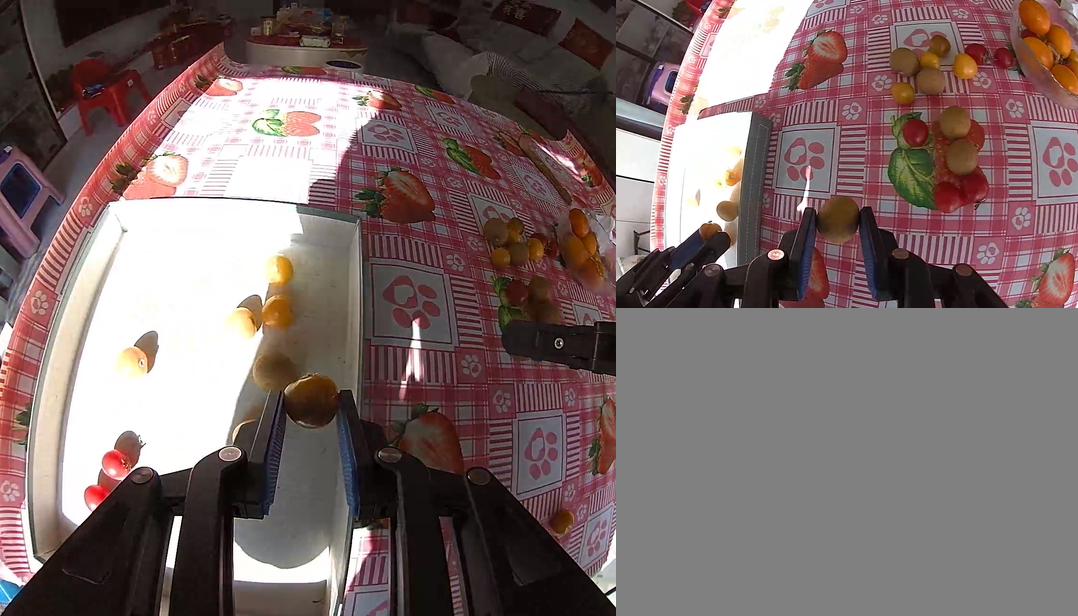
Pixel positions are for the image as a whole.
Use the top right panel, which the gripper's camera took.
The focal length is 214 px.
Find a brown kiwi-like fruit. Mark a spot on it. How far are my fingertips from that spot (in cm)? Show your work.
Where the fingertips would meet: at (838, 219), depth ≈ 12.9 cm
Brown kiwi-like fruit: at (837, 218), depth ≈ 11.3 cm
Ahead = object depth − fingertip depth = 11.3 − 12.9 = -1.6 cm
Right of the fingertips ≈ -0.1 cm
Down from the fingertips ≈ -0.5 cm
Total distance = √(ahead² + right² + down²) = √((-1.6)² + (-0.1)² + (-0.5)²) = 1.7 cm
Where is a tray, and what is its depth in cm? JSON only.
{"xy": [754, 166], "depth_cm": 21.0}
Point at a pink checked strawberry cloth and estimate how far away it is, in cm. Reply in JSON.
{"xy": [946, 253], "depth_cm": 14.1}
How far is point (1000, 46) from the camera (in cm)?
14.4
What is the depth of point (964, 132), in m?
0.14
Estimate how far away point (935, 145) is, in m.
0.16
